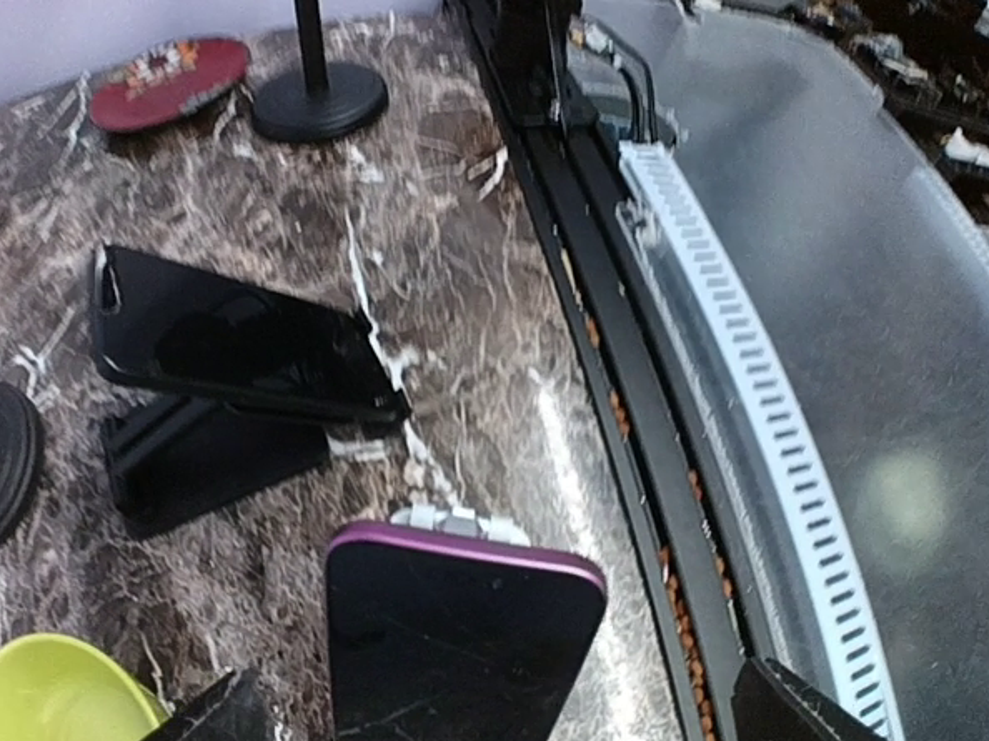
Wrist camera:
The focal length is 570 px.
The answer for where the black stand at 192,460 is vertically in the image relative to the black phone at 240,342 is down.
For the black phone at 240,342 versus the purple-cased phone at 458,666 in the camera frame, the vertical direction is up.
Along the camera's depth axis, the black stand at 192,460 relative to the purple-cased phone at 458,666 is farther.
Horizontal side of the fingertips where the purple-cased phone at 458,666 appears: left
The side of the image the purple-cased phone at 458,666 must move toward to reach the black phone at 240,342 is the left.
Decreasing the gripper's distance from the black stand at 192,460 requires a lateral move to the left.
